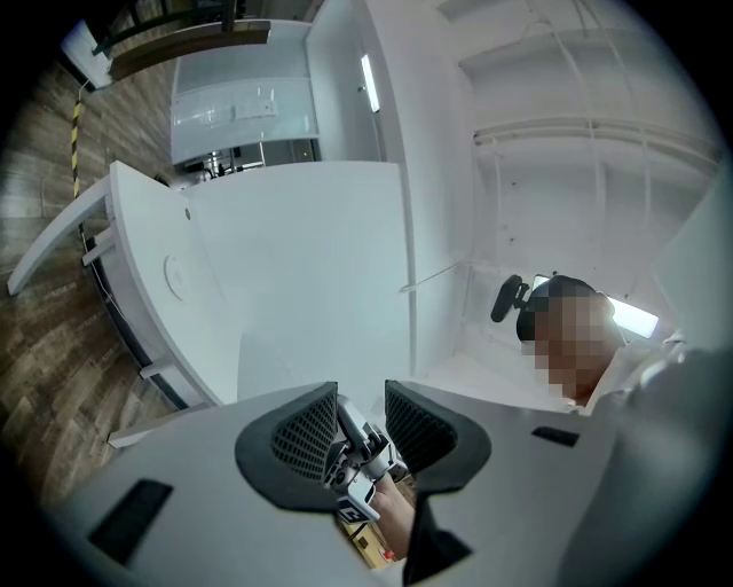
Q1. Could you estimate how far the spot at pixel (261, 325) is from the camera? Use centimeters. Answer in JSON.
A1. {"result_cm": 99.1}

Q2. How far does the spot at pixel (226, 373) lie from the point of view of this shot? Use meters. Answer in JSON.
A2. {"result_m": 0.542}

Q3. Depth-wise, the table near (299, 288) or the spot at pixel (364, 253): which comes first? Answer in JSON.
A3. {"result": "table near (299, 288)"}

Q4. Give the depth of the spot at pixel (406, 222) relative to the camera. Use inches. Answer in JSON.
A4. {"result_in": 53.7}

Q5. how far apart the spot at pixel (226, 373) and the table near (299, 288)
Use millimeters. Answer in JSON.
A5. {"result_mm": 642}

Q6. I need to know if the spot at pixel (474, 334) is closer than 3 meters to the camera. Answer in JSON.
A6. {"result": true}

